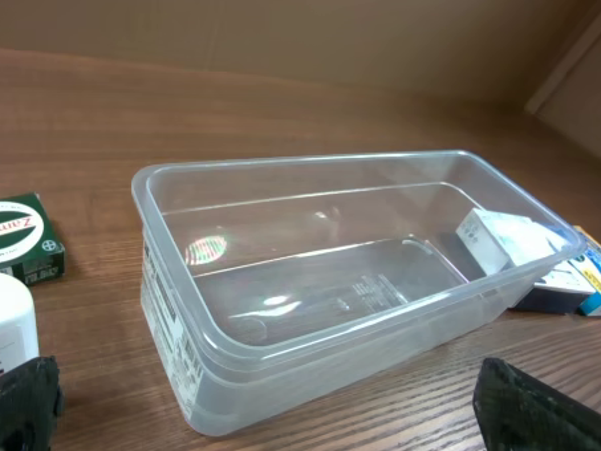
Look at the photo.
Along the camera's optical axis, how much farther is the point at [389, 231] than the point at [37, 261]? about 6.6 in
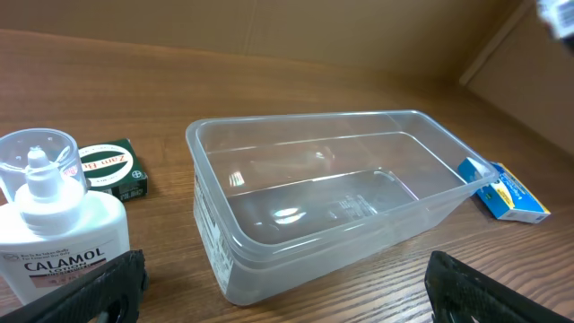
Along the camera's optical axis, how much farther is the point at [251, 109] than the point at [108, 285]? about 15.5 in
